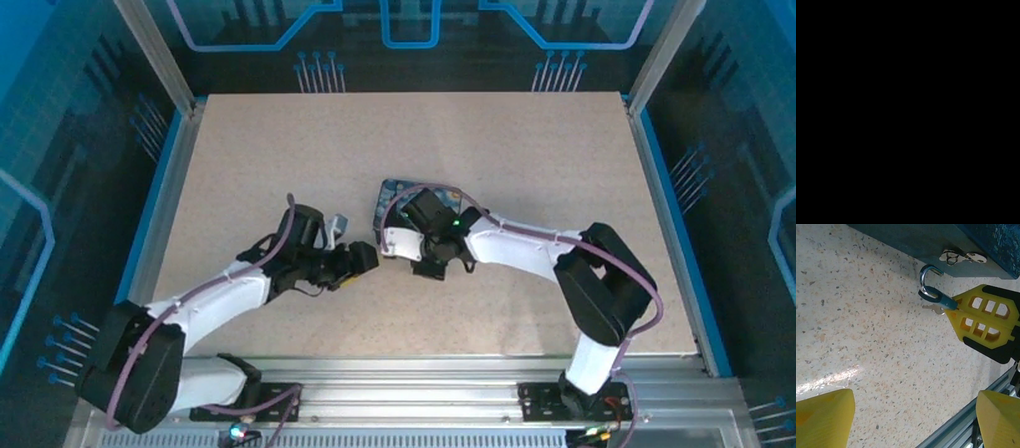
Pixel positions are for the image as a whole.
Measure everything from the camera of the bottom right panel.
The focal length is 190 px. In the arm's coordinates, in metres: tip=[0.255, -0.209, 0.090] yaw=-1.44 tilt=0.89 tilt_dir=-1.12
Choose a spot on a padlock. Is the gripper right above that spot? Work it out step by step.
Padlock: pixel (932, 293)
Going straight down, the gripper lands at: (834, 358)
Offset right in the image ≈ 0.054 m
Offset up in the image ≈ 0.048 m
Image right, in the arm's axes = (cos(yaw), sin(yaw)) = (cos(-1.44), sin(-1.44)) = (0.130, -0.991)
Image up, in the arm's axes = (-sin(yaw), cos(yaw)) = (0.991, 0.130)
Move = offset right · image right + offset up · image up = 0.054 · (0.130, -0.991) + 0.048 · (0.991, 0.130) = (0.055, -0.047) m
Goal = tip + move = (0.255, -0.209) + (0.055, -0.047) = (0.310, -0.256) m
Length of the move = √(0.055² + (-0.047)²) = 0.072 m
Lined up (within 0.02 m)? 0.072 ≥ 0.02, so no
